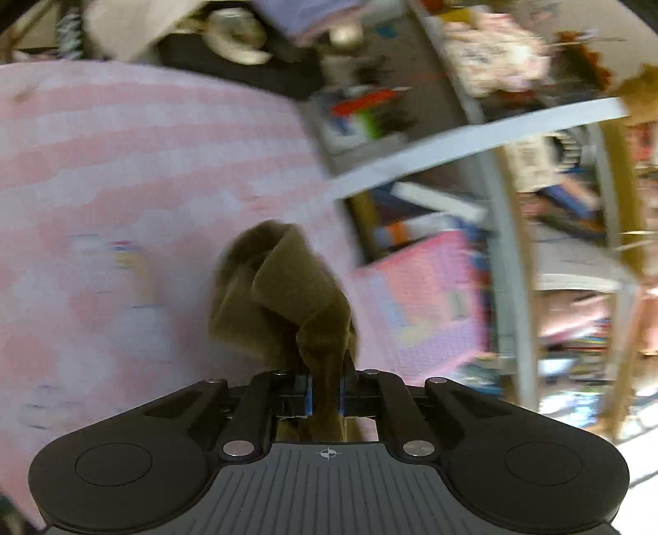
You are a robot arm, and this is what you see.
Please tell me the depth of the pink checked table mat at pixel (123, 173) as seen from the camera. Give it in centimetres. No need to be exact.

18

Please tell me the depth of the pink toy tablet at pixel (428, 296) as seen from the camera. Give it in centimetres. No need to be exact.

57

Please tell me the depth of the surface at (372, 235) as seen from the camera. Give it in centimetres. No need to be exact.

58

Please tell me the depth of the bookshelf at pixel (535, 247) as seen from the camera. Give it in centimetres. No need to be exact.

48

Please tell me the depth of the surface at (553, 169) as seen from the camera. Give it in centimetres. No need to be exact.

42

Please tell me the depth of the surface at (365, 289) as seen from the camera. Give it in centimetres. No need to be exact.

55

